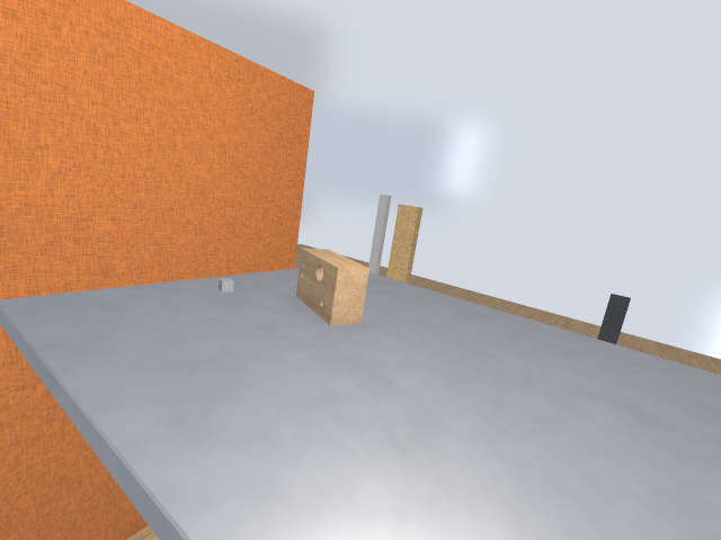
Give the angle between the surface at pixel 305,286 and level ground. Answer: About 90°.
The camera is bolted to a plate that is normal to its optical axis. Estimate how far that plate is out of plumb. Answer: About 12°.
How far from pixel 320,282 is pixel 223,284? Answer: About 8.3 inches.
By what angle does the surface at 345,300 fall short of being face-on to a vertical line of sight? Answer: About 90°.
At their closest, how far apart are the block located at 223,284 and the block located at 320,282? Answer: About 5.1 inches.
